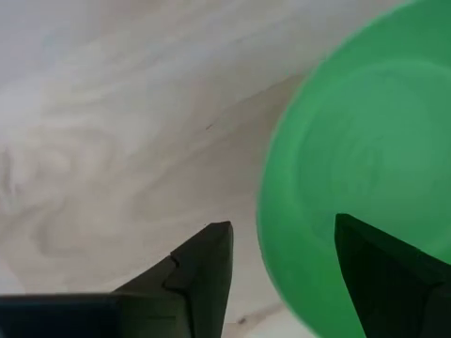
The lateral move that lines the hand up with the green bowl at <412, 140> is 0.057 m to the right.
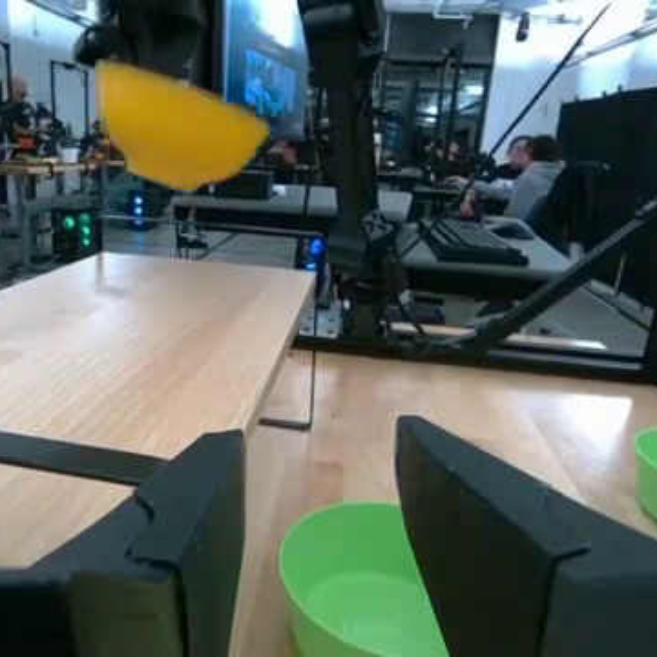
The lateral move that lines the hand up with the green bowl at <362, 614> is 0.045 m to the right.
